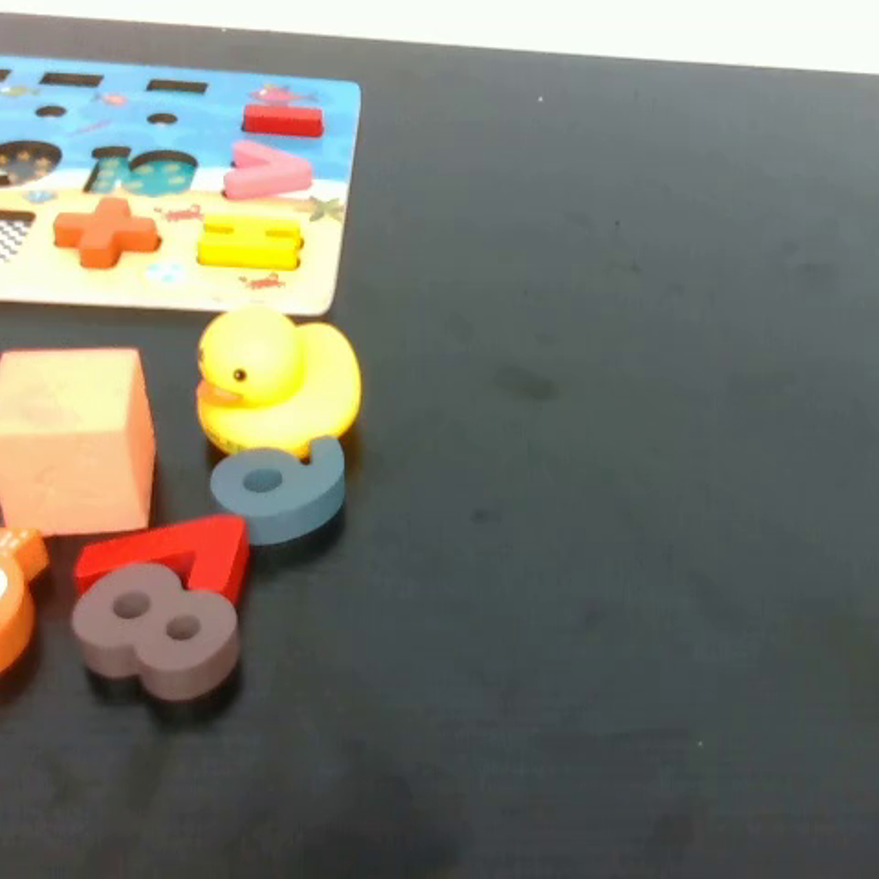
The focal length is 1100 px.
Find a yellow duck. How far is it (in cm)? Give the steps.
Location: (279, 389)
Endpoints: (202, 381), (359, 381)
Span in pixels = 359 − 202 = 157 px
Physical span ≈ 4.3 cm
Distance from the camera = focal length × physical span / span in pixels = 1100 × 4.3 / 157 = 30.1 cm
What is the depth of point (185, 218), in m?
0.375
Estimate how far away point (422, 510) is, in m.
0.299
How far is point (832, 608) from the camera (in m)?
0.289
